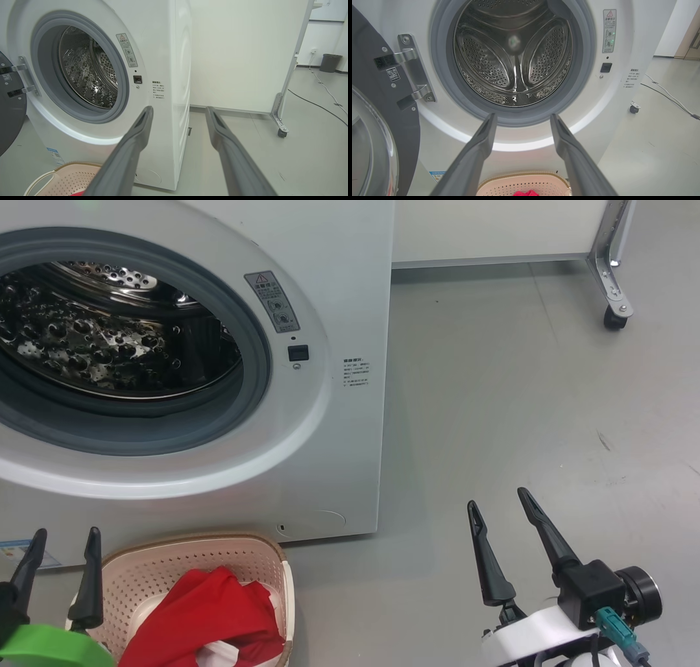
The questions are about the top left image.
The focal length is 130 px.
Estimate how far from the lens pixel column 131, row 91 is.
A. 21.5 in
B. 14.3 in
B. 14.3 in
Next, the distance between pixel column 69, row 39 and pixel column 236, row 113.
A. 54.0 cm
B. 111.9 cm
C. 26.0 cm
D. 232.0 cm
B. 111.9 cm
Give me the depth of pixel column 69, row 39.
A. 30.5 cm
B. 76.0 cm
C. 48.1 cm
C. 48.1 cm
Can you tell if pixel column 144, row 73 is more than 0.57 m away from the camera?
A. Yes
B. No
B. No
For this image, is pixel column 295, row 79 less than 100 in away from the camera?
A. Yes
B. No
A. Yes
